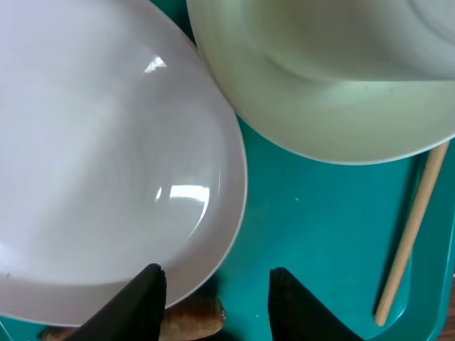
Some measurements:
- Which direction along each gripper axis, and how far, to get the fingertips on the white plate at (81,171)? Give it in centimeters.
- 6.9 cm left; 0.3 cm up; 7.0 cm forward
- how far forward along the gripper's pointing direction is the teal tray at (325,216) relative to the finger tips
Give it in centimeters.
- 7.7 cm
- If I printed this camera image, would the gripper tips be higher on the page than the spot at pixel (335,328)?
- Yes
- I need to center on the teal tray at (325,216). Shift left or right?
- Right
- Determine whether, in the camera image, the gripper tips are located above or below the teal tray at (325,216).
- Below
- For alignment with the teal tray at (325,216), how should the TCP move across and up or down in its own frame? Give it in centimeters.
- 6.3 cm right; 2.9 cm down
